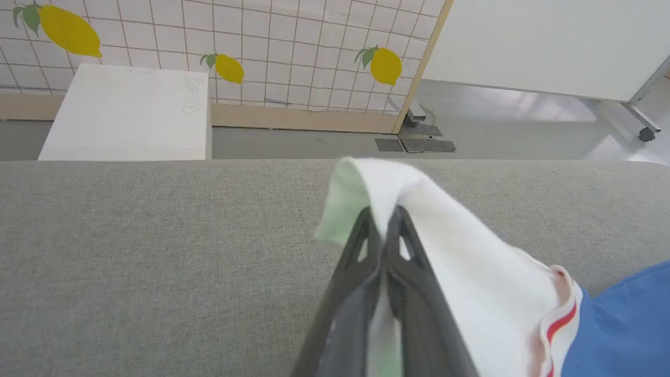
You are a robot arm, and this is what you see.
The 3D distance between the point at <524, 222> and the point at <522, 171> comes to 9.6 cm.
Measured from the camera, the point at <522, 171> is 37.6 cm away.
From the lens, the point at <33, 306> is about 18.7 cm away.
In camera coordinates, the point at <217, 274> has a depth of 21.6 cm.
The range from the camera to the point at <599, 279> is 27.1 cm.
